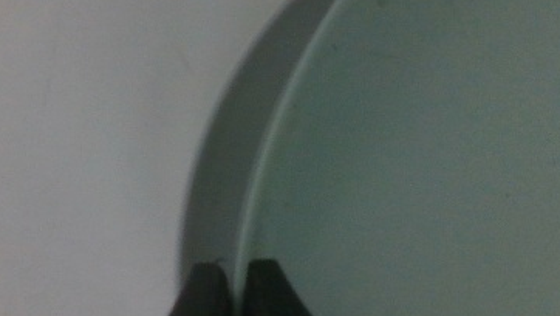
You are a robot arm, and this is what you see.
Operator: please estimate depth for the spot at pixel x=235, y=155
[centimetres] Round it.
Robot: 19 centimetres
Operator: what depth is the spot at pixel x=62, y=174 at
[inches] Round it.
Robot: 7 inches
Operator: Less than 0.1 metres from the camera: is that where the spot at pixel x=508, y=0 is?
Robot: no
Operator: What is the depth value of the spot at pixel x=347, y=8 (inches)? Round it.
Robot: 7 inches
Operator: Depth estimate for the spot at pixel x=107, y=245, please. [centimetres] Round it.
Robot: 19 centimetres
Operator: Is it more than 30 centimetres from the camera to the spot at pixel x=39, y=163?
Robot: no
